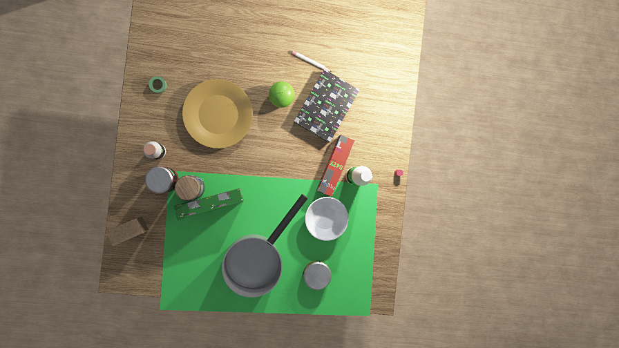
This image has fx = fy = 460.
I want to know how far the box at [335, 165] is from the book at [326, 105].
That's roughly 0.2 m.
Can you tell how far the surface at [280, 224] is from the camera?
1.3 m.
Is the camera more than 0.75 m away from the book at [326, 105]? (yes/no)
Yes
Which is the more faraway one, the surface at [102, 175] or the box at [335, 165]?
The surface at [102, 175], I'd say.
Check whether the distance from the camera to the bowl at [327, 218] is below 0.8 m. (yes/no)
No
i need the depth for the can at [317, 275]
1.4 m.
